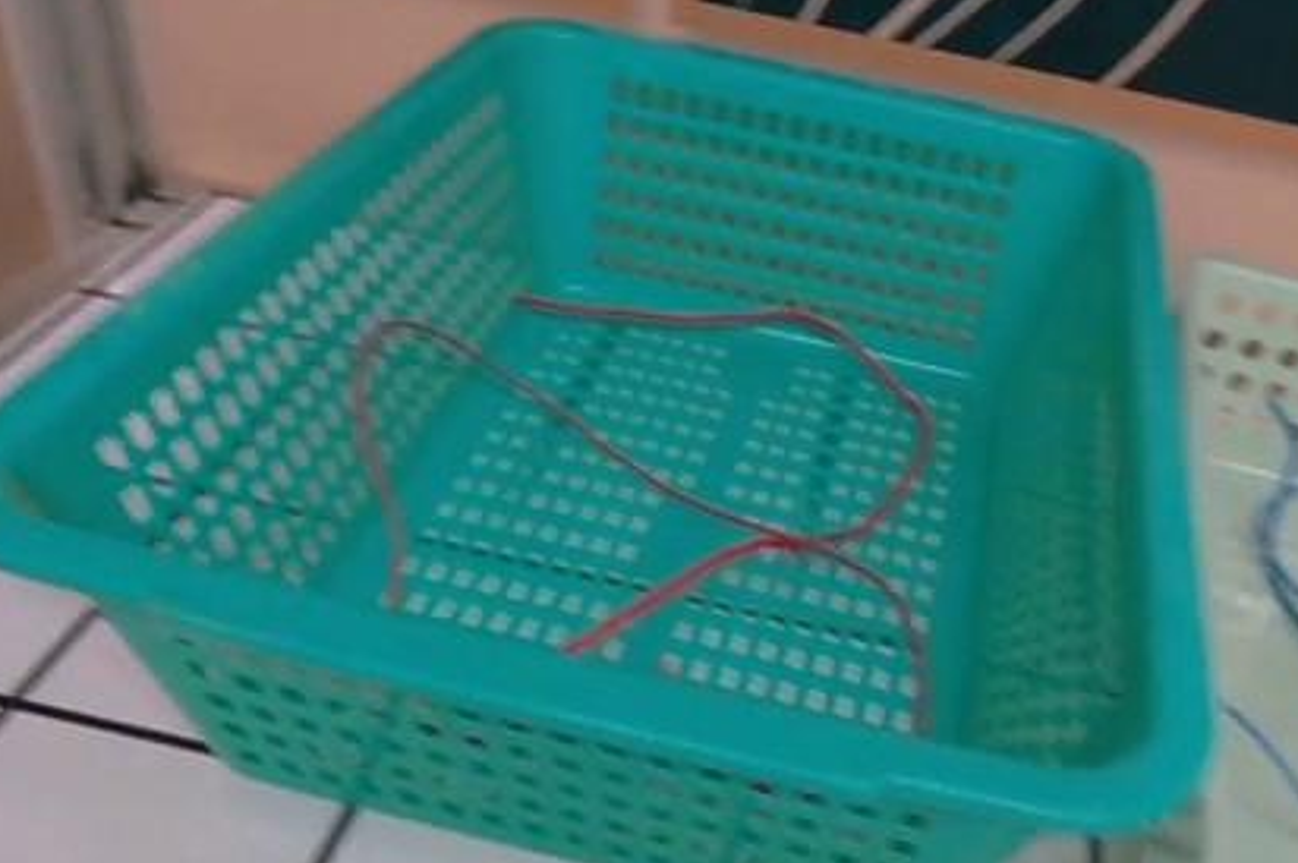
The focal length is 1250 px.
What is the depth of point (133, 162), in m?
0.587
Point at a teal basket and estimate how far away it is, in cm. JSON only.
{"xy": [732, 754], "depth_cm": 22.2}
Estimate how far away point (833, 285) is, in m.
0.517
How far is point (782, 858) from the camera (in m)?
0.283
